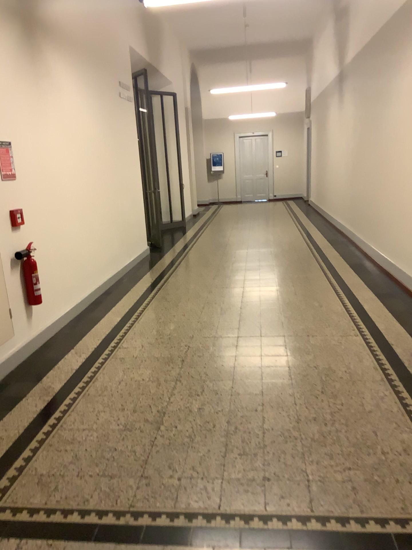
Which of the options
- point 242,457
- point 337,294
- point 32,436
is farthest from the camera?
point 337,294

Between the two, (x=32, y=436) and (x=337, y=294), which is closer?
(x=32, y=436)

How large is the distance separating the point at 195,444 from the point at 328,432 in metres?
0.73

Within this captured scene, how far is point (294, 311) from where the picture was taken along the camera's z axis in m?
4.41

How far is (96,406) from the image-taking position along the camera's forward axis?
9.50 feet

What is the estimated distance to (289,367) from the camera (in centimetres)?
329

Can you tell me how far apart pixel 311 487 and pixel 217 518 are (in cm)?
46

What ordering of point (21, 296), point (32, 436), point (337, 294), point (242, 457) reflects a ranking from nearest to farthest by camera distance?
point (242, 457)
point (32, 436)
point (21, 296)
point (337, 294)

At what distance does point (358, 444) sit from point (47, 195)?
3.40 meters

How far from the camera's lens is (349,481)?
2111 millimetres

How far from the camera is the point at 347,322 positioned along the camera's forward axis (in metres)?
4.08

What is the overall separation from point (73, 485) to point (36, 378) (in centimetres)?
136

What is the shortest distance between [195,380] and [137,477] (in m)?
1.02

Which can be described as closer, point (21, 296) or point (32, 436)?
point (32, 436)

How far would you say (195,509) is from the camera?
199cm

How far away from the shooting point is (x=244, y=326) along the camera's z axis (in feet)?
13.5

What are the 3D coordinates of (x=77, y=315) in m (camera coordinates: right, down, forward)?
(-1.33, 0.49, 4.72)

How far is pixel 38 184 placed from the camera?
13.6 feet

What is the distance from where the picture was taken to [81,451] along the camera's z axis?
2436 millimetres

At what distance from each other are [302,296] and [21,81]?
3.34 metres

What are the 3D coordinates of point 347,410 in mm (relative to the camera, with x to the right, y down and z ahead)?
(842, 834, 2686)

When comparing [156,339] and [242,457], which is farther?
[156,339]

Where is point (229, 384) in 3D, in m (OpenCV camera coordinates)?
(0.17, 0.78, 3.08)
